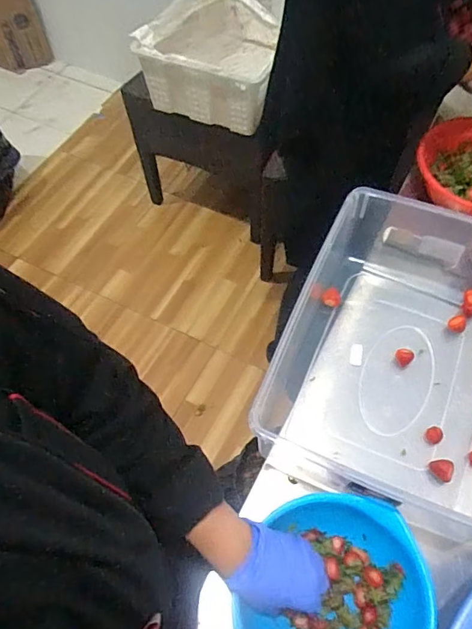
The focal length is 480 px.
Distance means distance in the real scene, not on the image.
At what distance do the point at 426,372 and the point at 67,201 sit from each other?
1560 mm

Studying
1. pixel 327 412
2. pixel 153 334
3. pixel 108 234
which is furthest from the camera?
pixel 108 234

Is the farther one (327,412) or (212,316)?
(212,316)

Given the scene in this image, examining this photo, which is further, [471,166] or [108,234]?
[108,234]

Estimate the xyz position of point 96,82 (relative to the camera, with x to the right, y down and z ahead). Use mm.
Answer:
(-573, -950, 2105)

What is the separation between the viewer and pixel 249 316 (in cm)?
155.2

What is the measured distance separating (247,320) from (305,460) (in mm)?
999

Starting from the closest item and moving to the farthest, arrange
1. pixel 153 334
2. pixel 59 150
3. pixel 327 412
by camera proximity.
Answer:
pixel 327 412
pixel 153 334
pixel 59 150

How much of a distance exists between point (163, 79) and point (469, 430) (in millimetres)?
1126

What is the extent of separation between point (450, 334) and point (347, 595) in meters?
0.367

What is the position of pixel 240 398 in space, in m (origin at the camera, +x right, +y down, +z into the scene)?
(0.013, 0.251, 1.415)

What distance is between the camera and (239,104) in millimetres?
1268

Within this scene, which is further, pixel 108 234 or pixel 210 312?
pixel 108 234

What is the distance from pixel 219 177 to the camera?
1.594 metres

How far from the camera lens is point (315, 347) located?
647mm

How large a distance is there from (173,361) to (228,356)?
168mm

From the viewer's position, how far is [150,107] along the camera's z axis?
1.416 meters

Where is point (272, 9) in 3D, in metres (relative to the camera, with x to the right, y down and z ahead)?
(0.115, -0.942, 1.580)

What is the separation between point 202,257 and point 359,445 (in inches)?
47.03

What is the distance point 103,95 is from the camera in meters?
2.079

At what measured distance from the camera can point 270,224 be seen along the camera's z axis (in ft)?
5.529

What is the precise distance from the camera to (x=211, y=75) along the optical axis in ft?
4.007

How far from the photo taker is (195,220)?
1.745m
